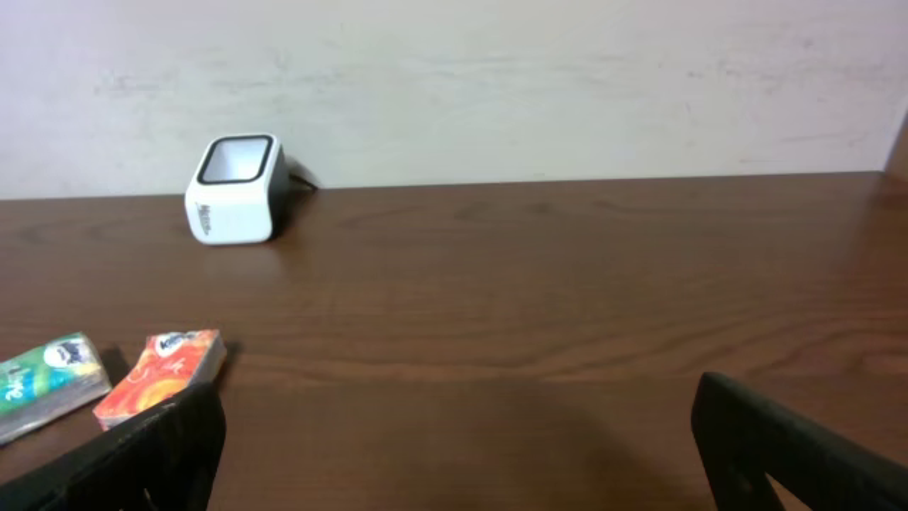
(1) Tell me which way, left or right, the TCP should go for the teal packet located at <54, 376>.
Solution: Left
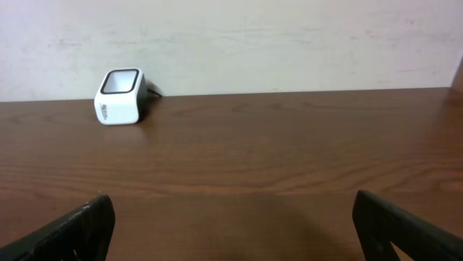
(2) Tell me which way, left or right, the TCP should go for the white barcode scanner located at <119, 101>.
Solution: Left
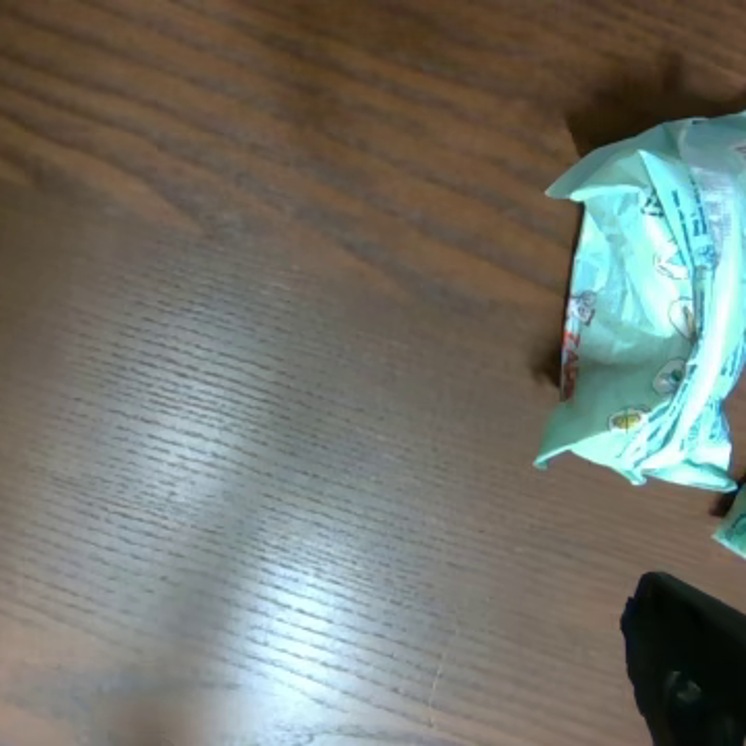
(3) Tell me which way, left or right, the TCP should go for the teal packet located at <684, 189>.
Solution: Right
